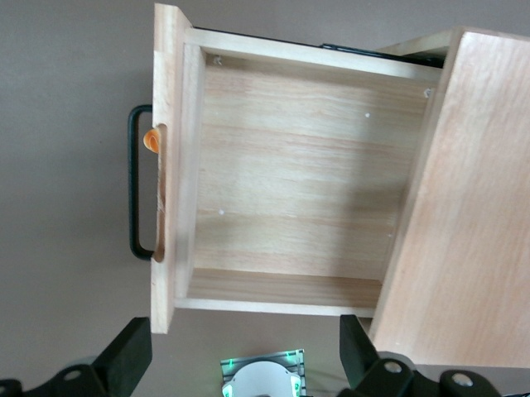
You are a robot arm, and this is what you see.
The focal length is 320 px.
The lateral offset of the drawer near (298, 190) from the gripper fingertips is 5.3 centimeters right.
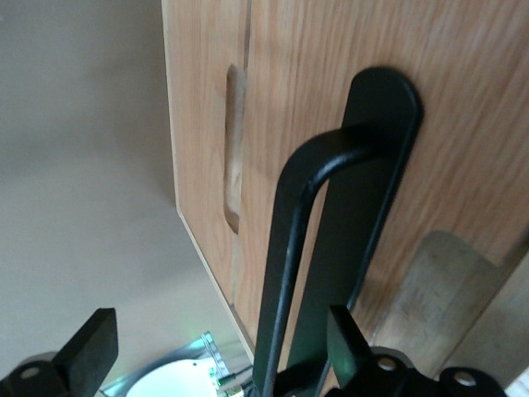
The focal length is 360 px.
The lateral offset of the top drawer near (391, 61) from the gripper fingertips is 5.6 centimeters right.
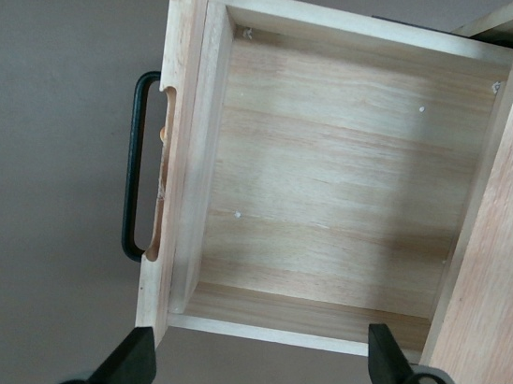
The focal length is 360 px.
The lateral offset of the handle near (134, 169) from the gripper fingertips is 12.1 centimeters left.
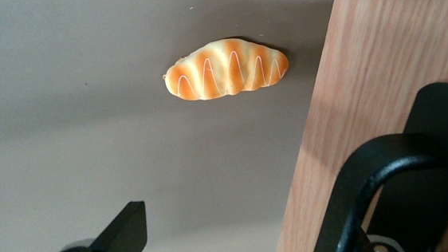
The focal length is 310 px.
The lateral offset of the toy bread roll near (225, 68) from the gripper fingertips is 2.0 centimeters left.
